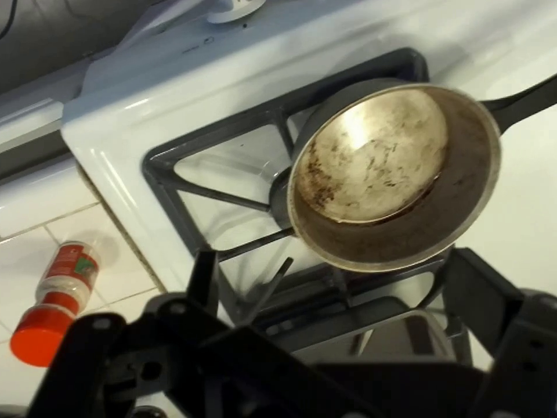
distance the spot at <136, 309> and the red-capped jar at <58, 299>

124 mm

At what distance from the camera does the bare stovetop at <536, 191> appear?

467 mm

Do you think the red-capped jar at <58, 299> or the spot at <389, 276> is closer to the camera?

The red-capped jar at <58, 299>

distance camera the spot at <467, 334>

527 mm

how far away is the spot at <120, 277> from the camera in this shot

431 mm

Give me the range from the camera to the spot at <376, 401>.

84 mm

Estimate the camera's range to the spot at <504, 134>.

424 mm

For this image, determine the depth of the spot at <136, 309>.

455 mm

